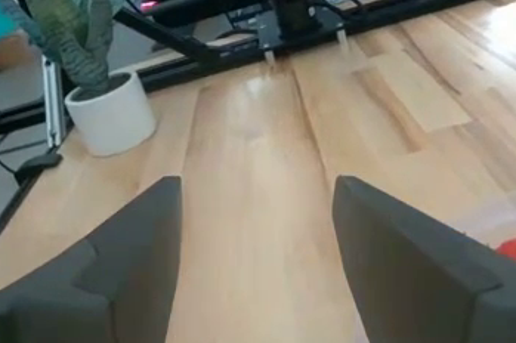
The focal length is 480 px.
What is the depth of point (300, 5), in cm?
68.5
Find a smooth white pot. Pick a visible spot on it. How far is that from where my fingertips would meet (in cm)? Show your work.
Where the fingertips would meet: pixel (265, 189), depth ≈ 10.9 cm
Smooth white pot: pixel (113, 119), depth ≈ 55.9 cm
Forward = object depth - fingertip depth = 55.9 - 10.9 = 45.0 cm
Right of the fingertips ≈ -13.4 cm
Down from the fingertips ≈ -0.5 cm
Straight-line distance = √(forward² + right² + down²) = √(45.0² + (-13.4)² + (-0.5)²) = 47.0 cm
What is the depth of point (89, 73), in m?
0.558
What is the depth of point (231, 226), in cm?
38.5
